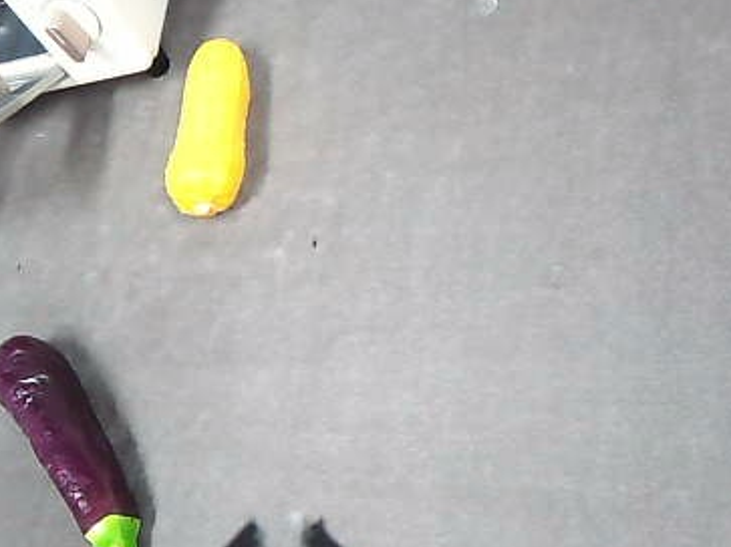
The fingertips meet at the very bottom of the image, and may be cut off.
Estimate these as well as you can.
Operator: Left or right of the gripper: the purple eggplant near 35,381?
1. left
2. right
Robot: 1.
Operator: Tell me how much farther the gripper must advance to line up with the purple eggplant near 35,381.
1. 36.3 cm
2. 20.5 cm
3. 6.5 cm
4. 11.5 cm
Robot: 1.
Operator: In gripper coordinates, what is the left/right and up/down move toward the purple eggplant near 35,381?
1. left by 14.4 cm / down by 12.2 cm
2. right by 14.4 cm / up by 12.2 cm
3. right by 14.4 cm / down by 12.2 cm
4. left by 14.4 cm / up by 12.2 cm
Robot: 1.
